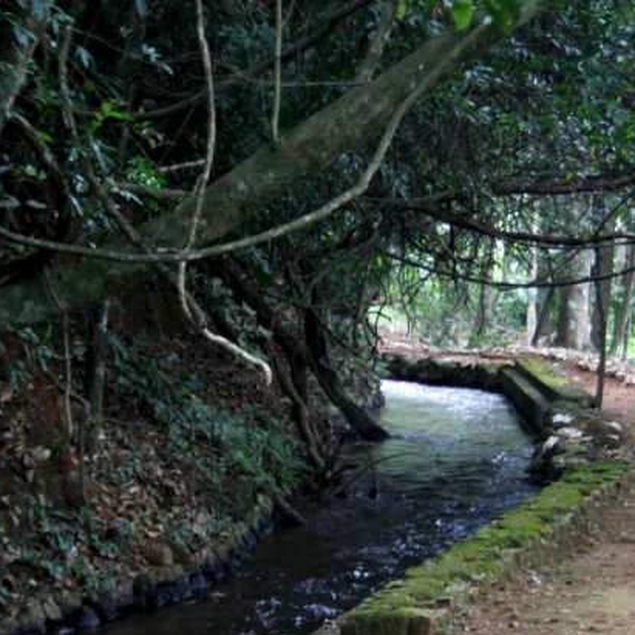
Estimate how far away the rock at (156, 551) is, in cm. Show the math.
Endpoints: (142, 553), (173, 553)
Physical span ≈ 24.0 cm
Apparent span = 173 − 142 = 31 px
Focal length ≈ 990 px
Depth = focal length × physical span / apparent span = 990 × 24.0 / 31 = 766.5 cm
